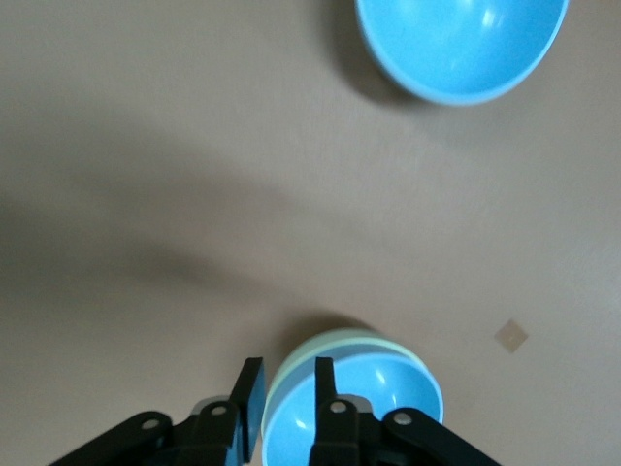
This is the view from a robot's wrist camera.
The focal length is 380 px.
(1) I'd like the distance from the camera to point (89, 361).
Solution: Roughly 11.7 inches from the viewpoint.
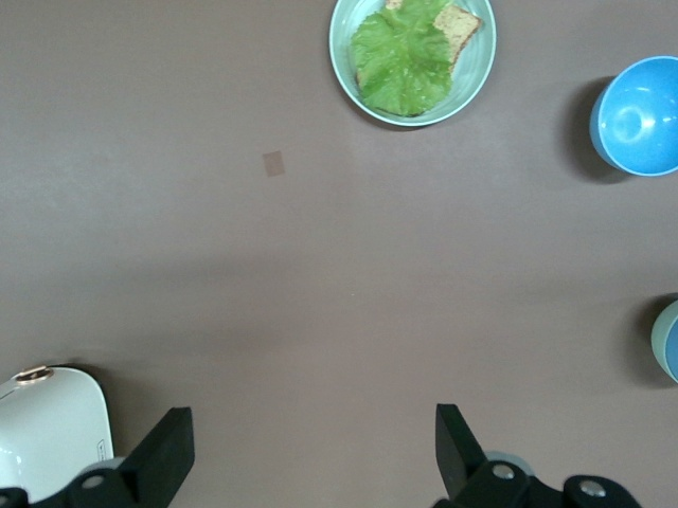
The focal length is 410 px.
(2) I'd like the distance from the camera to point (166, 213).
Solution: Roughly 21.3 inches from the viewpoint.
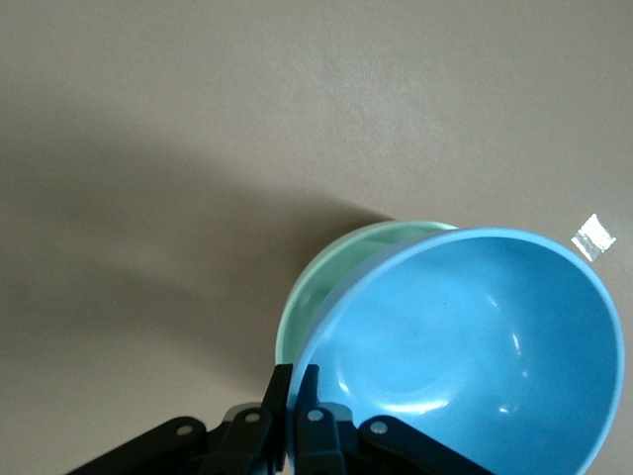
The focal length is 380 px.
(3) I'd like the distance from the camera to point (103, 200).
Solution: Roughly 8.2 inches from the viewpoint.
